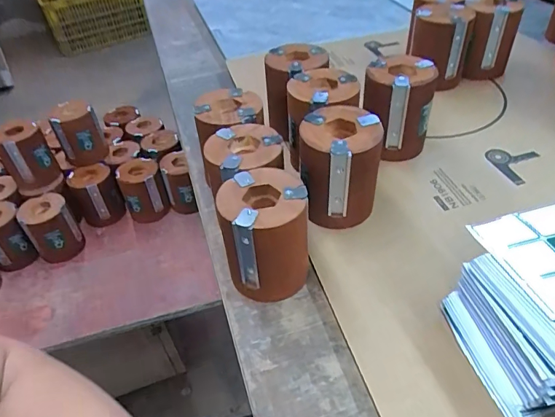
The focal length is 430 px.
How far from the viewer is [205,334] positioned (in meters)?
1.05

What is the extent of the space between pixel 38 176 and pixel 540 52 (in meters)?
0.92

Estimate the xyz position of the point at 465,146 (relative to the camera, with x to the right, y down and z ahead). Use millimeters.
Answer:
(239, -78, 551)

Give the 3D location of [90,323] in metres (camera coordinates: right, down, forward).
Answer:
(-0.298, 0.183, 0.689)

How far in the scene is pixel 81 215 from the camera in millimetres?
831

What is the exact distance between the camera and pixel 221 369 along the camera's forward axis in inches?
42.34

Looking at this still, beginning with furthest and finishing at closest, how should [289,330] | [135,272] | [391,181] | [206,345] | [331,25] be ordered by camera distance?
1. [206,345]
2. [331,25]
3. [135,272]
4. [391,181]
5. [289,330]

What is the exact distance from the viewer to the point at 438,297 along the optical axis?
1.259 feet

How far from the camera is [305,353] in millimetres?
371

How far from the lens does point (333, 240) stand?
45.5cm

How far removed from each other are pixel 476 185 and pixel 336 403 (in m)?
0.30

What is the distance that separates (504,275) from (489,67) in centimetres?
46.0

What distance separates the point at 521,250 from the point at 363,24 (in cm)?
72.1

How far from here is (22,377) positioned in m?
0.24

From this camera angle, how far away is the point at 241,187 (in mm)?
388

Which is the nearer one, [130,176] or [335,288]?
[335,288]

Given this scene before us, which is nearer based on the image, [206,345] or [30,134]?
[30,134]

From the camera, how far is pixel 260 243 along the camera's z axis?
35.9 cm

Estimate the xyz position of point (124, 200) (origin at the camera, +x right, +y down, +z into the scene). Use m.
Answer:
(-0.303, -0.015, 0.854)

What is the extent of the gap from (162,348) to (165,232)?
32.2 cm

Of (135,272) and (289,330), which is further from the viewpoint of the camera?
(135,272)

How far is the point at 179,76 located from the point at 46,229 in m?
0.36

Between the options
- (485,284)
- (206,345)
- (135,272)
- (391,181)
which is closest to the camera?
(485,284)
